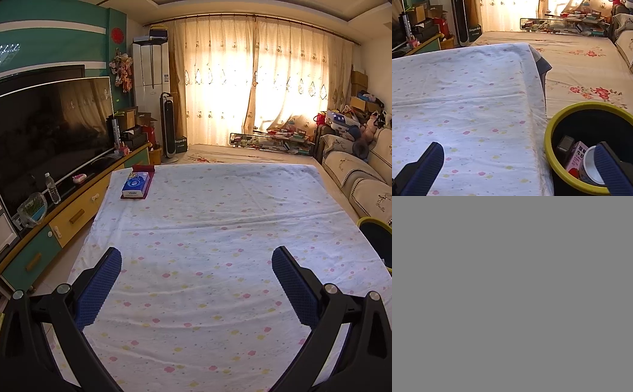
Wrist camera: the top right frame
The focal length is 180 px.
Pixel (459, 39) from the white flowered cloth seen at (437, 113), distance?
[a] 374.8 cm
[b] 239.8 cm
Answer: b
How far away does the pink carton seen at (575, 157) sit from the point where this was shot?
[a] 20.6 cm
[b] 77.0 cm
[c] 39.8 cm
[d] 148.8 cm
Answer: c
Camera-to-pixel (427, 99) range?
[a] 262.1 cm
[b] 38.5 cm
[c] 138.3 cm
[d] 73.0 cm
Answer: b
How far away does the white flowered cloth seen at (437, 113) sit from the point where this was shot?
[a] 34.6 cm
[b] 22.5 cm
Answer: a
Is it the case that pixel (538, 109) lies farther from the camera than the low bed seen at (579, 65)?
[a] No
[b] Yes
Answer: a
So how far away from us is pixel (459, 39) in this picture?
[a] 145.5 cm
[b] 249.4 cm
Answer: b
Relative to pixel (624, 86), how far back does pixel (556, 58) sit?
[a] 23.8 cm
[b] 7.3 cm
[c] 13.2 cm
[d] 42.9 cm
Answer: d
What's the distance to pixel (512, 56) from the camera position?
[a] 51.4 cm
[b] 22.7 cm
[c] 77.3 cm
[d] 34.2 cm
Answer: a
